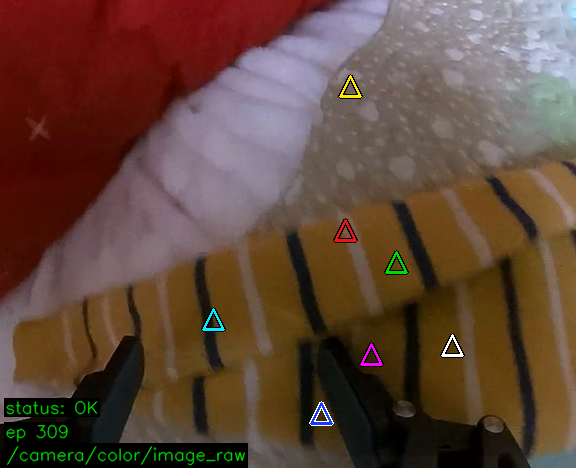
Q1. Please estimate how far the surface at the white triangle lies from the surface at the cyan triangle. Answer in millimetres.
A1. 95 mm

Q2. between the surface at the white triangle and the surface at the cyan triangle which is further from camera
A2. the surface at the cyan triangle

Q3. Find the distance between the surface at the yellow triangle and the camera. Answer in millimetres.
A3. 185 mm

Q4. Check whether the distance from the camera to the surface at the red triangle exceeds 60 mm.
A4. yes

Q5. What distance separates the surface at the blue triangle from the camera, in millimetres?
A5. 110 mm

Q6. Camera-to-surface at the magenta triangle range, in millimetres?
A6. 112 mm

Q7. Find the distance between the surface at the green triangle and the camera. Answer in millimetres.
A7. 116 mm

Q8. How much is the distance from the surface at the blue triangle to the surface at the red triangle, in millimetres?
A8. 71 mm

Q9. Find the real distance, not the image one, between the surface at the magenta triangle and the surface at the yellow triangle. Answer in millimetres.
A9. 152 mm

